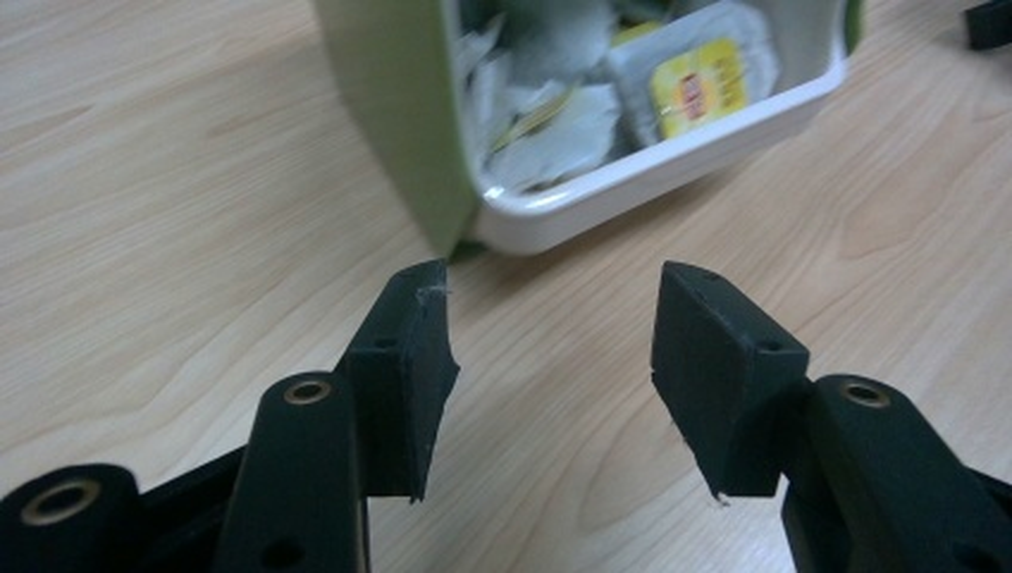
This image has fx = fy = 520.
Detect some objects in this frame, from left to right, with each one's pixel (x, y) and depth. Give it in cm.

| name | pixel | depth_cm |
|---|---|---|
| black plastic part | [75, 519] | 6.2 |
| black plastic part | [297, 502] | 6.4 |
| black plastic part | [402, 368] | 9.0 |
| white tea bag | [562, 41] | 17.6 |
| white tea bag | [581, 137] | 15.4 |
| white tea bag | [631, 65] | 17.0 |
| yellow tea bag | [702, 84] | 17.4 |
| black plastic part | [724, 368] | 9.6 |
| black plastic part | [905, 502] | 6.2 |

